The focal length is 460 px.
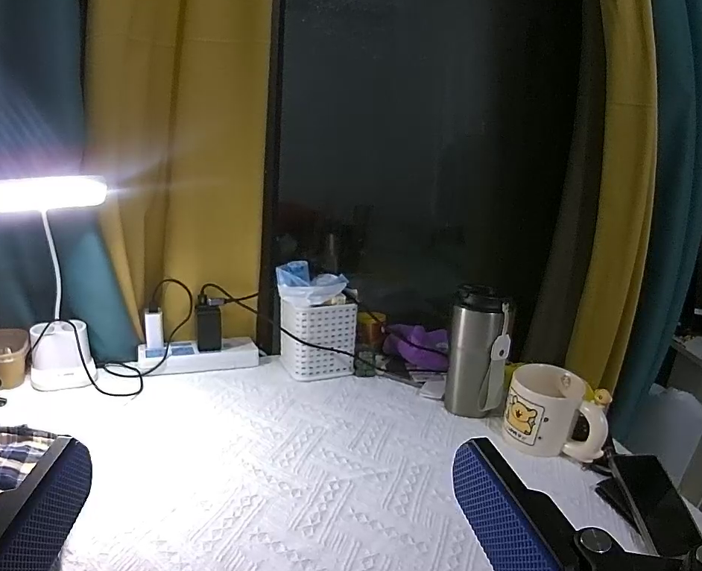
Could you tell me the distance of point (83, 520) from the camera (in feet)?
1.072

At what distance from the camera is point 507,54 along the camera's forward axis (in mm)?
816

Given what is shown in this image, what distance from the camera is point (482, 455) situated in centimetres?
9.0

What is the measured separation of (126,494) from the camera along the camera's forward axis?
378 millimetres

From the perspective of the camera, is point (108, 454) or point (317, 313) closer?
point (108, 454)

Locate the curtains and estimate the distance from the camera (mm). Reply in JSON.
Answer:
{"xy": [187, 65], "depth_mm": 567}

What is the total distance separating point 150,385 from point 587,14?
106.5cm

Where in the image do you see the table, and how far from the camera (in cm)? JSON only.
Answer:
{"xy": [277, 511], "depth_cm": 39.5}

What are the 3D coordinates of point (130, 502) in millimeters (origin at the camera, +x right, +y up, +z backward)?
(-207, -209, -368)

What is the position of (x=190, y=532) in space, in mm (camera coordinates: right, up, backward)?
(-136, -220, -347)

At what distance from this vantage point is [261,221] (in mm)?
677

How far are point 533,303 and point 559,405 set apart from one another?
0.460 m

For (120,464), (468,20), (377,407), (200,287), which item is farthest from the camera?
(468,20)

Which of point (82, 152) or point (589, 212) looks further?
point (589, 212)

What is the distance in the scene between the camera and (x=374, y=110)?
75.9 centimetres

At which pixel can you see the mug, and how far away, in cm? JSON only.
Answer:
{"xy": [545, 411], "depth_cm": 49.1}

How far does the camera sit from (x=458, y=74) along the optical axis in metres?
0.797

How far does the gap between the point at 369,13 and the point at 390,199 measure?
34.3 centimetres

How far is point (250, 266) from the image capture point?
70.0cm

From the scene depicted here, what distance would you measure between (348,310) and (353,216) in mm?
195
